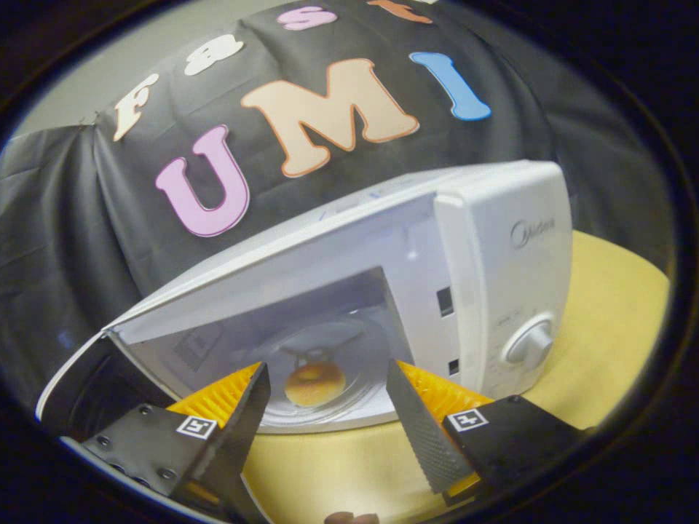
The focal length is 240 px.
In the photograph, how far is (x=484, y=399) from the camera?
0.082 meters

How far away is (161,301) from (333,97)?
0.622 metres

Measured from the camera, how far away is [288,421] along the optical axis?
0.207 meters

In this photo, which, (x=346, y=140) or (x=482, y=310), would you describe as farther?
(x=346, y=140)

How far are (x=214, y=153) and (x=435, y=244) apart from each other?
1.965 feet

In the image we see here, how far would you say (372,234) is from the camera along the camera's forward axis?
0.124 meters

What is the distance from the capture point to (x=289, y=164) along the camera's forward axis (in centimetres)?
52.1

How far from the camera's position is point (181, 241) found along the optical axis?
1.721 feet

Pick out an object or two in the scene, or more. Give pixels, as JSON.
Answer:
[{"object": "glass plate", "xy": [322, 397]}]

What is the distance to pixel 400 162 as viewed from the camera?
547 mm

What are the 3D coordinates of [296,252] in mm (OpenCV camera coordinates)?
(-28, -6, 124)

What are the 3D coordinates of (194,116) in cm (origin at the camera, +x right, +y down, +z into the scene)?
(-40.7, -46.5, 41.5)

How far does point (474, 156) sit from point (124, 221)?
1.049 m

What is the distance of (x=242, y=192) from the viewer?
1.718ft

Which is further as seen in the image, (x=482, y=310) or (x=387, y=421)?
(x=387, y=421)

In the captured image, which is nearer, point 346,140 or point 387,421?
point 387,421

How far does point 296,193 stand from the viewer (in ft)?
1.818

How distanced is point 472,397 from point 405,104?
0.680 metres
